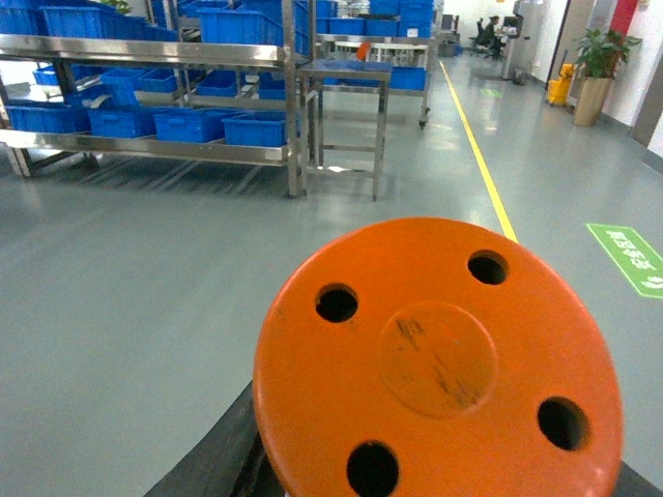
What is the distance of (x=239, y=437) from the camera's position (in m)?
0.08

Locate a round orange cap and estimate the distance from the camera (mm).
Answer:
[435,362], 75 mm

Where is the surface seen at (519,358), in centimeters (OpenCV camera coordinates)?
(3.3, 1.9, 7.6)

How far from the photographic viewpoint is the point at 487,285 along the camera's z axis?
0.08 m

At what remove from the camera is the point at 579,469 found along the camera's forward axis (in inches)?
2.64

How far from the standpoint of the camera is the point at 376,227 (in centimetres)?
9.6

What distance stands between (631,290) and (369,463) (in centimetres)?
226.5

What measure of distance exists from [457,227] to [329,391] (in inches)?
1.73

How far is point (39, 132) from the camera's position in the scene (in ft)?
8.50

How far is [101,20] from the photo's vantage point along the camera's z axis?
2216 mm

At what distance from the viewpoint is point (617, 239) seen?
2338mm

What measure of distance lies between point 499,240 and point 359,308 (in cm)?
3.5

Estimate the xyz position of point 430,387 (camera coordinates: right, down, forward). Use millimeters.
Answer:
(16, 23, 74)

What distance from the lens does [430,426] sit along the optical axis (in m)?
0.07
